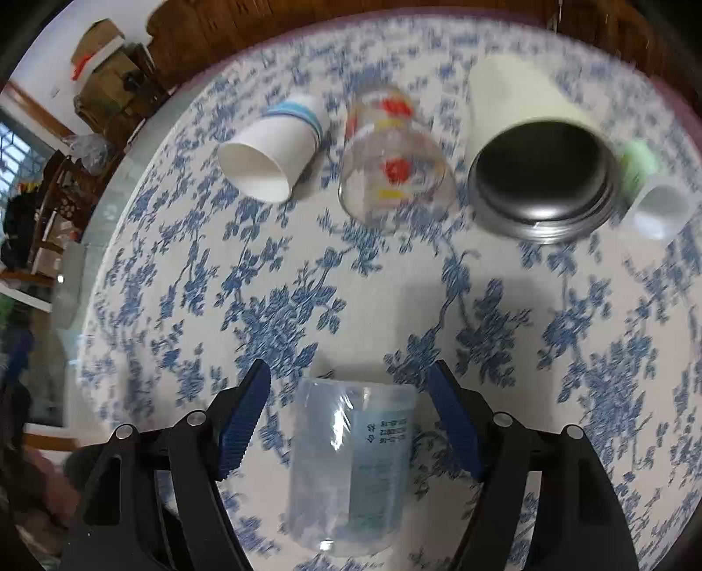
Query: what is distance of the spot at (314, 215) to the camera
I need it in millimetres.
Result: 196 mm from the camera.
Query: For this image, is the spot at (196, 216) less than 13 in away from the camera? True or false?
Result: True
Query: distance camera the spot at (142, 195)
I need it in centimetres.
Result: 33.5 cm or so.
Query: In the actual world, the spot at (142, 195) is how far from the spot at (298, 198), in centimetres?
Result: 34.6 cm
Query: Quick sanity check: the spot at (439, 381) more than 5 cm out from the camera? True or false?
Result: True
